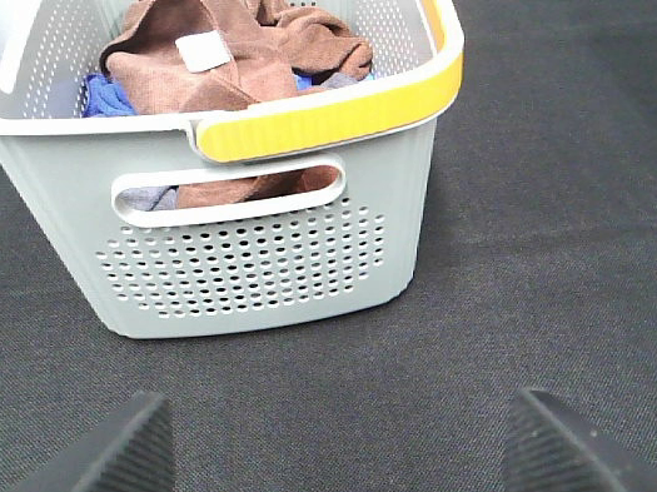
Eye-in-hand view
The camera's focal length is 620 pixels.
If I want the fingers aimed exactly at the reddish-brown towel at (x=240, y=64), how do I shift them without going forward in millimeters? No need to be exact. Spell it out.
Answer: Left: seventy-one millimetres; up: fifty-two millimetres
The blue cloth at (x=108, y=94): nearer than 300 millimetres to the end effector's fingertips?
Answer: No
Check the distance from my fingertips to the grey perforated basket at (x=253, y=251). Report lengths in millimeters. No need to be exact. Spell it out.
Answer: Two hundred fifty-one millimetres
how far is the reddish-brown towel at (x=240, y=64) in front of gripper along the direction its pointing
Report lengths in millimeters. No need to be exact. Spell it out.
Answer: Four hundred twenty-four millimetres
